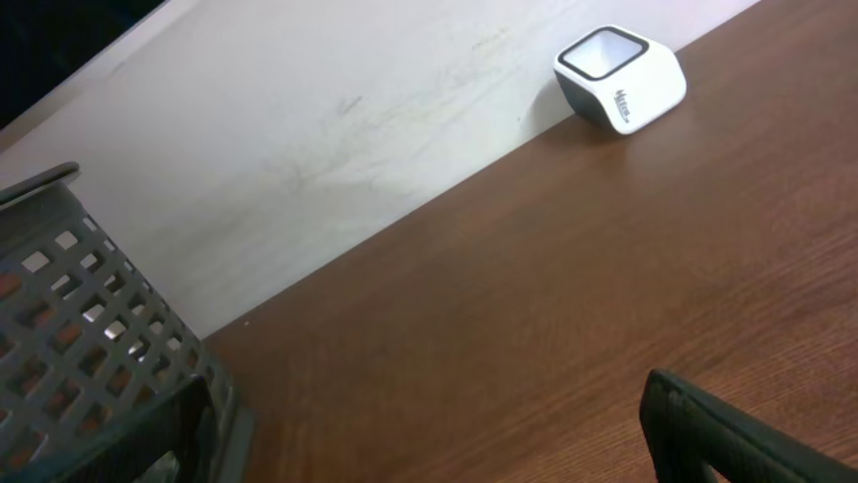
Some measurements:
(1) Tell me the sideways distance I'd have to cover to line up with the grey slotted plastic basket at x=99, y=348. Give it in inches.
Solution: Lining my fingers up with the grey slotted plastic basket at x=99, y=348 takes a sideways move of 9.6 inches to the left.
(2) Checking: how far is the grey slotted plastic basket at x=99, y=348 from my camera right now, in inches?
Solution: From the lens, the grey slotted plastic basket at x=99, y=348 is about 12.5 inches away.
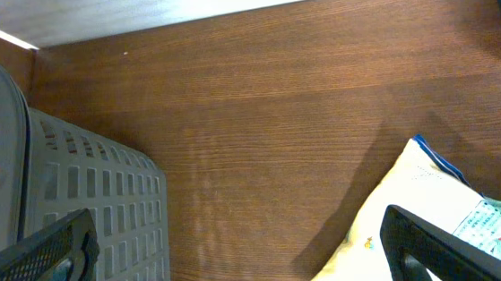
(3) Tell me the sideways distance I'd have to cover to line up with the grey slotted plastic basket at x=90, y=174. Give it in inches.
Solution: Lining my fingers up with the grey slotted plastic basket at x=90, y=174 takes a sideways move of 5.7 inches to the left.
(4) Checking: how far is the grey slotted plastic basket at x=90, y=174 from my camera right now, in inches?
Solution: From the lens, the grey slotted plastic basket at x=90, y=174 is about 11.2 inches away.
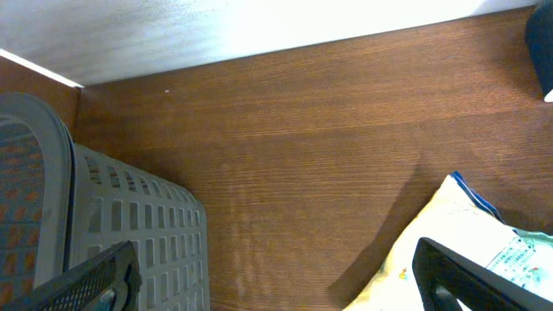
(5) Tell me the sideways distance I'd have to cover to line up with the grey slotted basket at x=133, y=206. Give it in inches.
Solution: Lining my fingers up with the grey slotted basket at x=133, y=206 takes a sideways move of 5.9 inches to the left.
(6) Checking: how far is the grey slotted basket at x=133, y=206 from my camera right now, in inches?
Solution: From the lens, the grey slotted basket at x=133, y=206 is about 11.5 inches away.
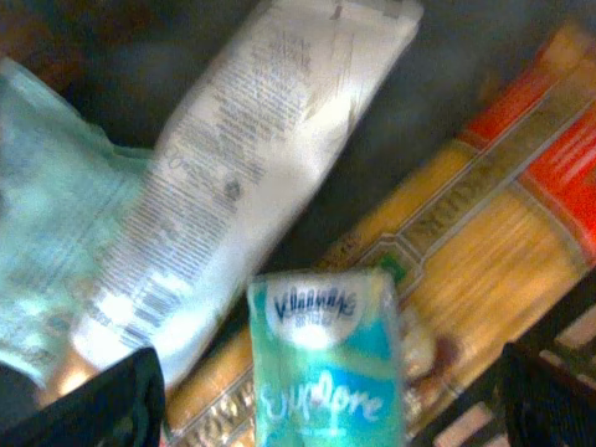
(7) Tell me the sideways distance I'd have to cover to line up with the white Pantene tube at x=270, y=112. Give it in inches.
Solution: Lining my fingers up with the white Pantene tube at x=270, y=112 takes a sideways move of 1.0 inches to the left.
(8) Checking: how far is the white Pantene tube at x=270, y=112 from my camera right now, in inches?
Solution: From the lens, the white Pantene tube at x=270, y=112 is about 6.7 inches away.
